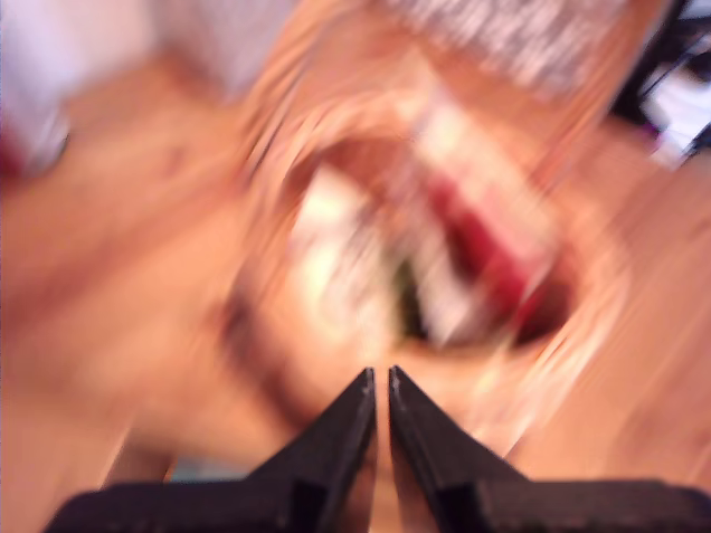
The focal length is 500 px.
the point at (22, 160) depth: 42.1 cm
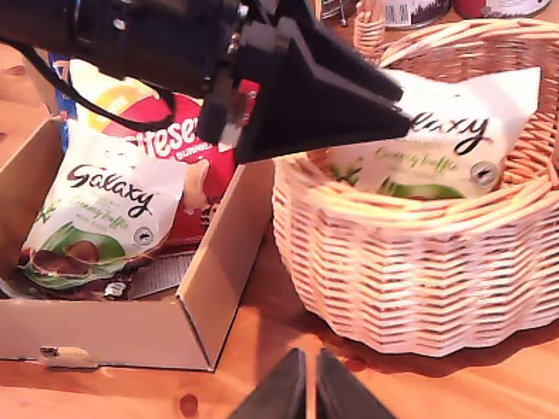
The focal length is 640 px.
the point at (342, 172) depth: 35.1 cm
